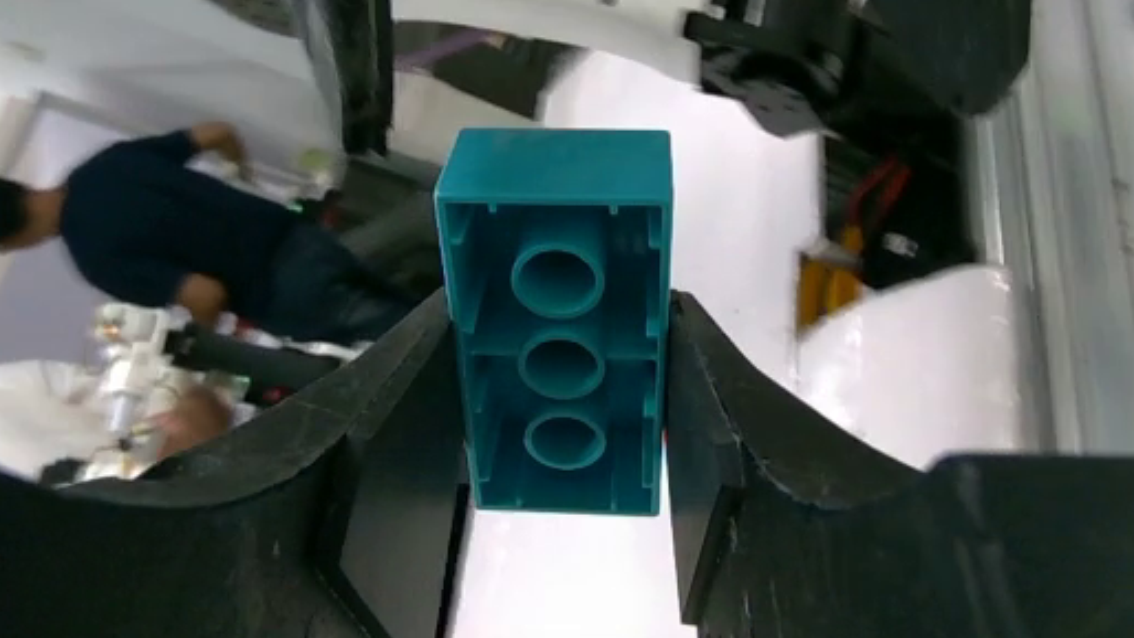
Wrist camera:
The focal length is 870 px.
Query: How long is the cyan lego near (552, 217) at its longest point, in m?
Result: 0.06 meters.
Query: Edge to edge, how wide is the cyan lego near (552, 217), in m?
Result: 0.03 meters.
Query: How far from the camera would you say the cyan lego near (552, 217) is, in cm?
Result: 12 centimeters.
